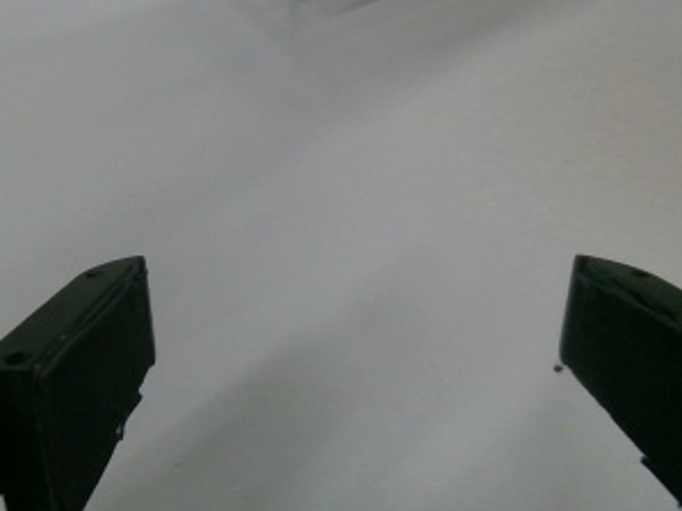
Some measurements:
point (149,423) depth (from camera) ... 13 centimeters.
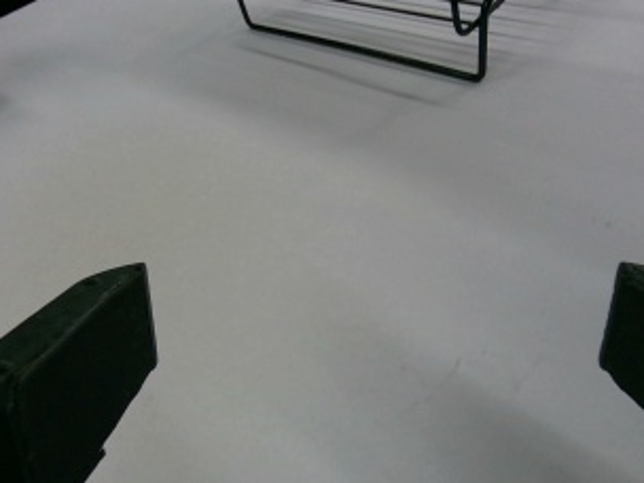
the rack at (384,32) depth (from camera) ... 31 centimeters.
